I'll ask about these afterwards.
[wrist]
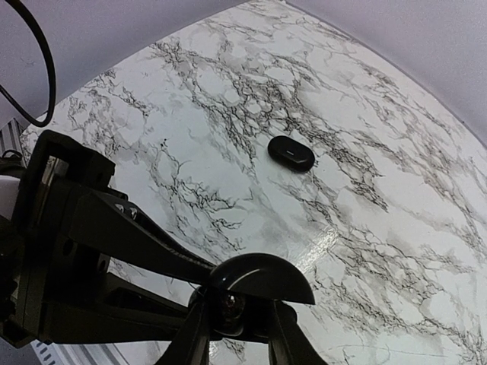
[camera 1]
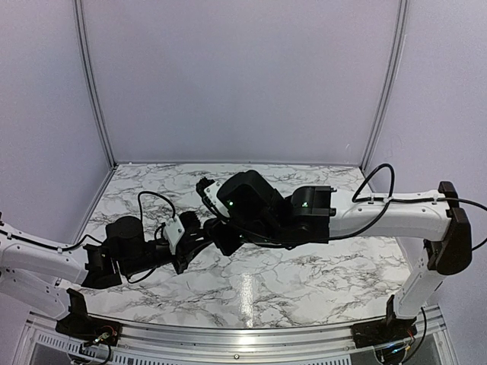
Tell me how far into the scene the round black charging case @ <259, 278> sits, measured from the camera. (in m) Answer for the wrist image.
0.092

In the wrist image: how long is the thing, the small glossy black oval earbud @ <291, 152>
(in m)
0.067

